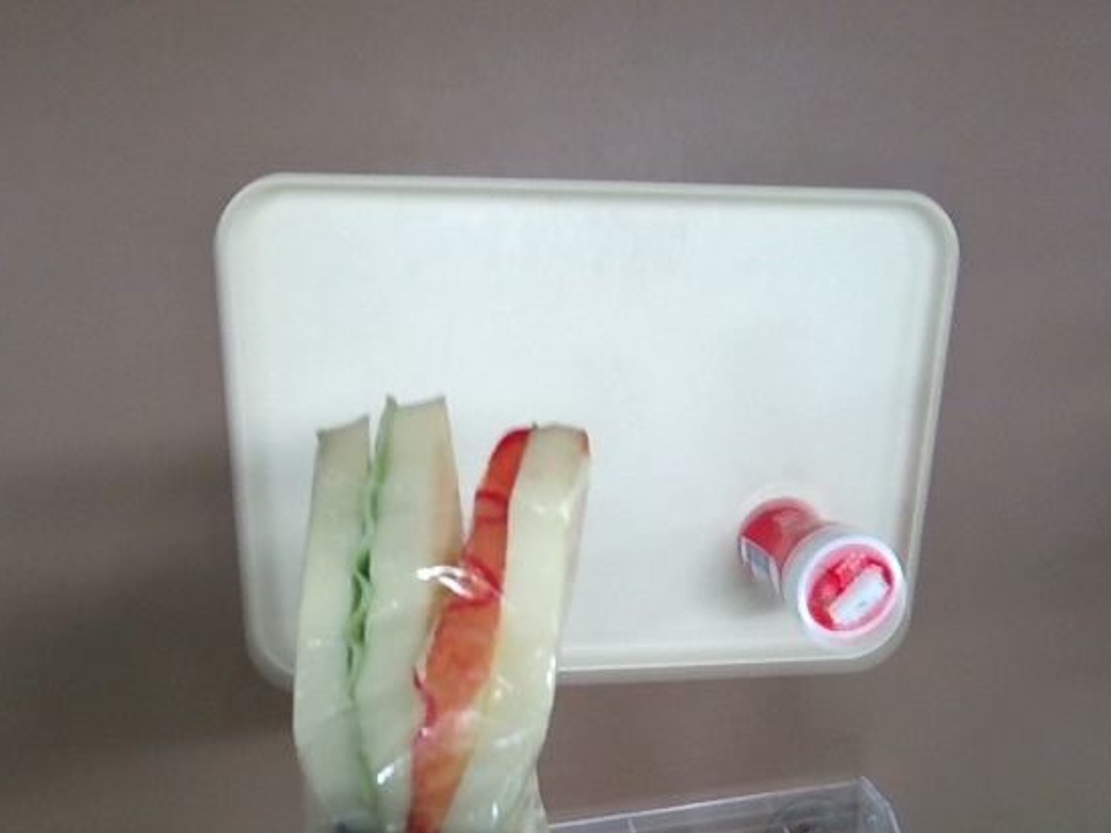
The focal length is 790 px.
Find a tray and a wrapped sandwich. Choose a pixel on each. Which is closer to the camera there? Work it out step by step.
Tray: pixel (586, 383), depth ≈ 41.7 cm
Wrapped sandwich: pixel (443, 645), depth ≈ 14.1 cm
Compare the depths: 14.1 < 41.7
Closer: wrapped sandwich
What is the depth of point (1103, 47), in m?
0.402
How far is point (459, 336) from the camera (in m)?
0.404
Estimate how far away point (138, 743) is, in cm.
44.5
